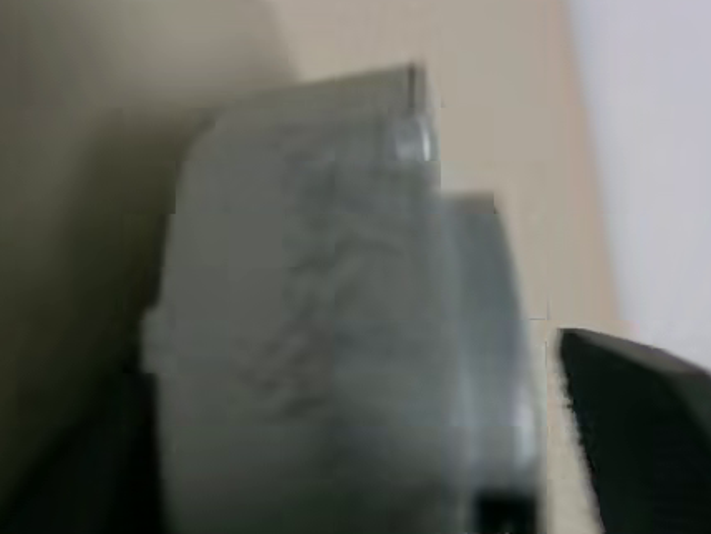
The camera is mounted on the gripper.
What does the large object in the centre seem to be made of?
Metal or grey plastic
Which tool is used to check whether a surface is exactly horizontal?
A spirit level
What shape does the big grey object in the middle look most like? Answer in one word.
Cylinder
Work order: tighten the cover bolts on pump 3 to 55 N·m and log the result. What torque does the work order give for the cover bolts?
55 N·m
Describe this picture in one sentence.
A blurry close-up shows a rounded grey object with a stepped side and faint dark markings, in front of a beige surface, with dark shapes at the lower edges.
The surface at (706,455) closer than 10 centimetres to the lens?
Yep.
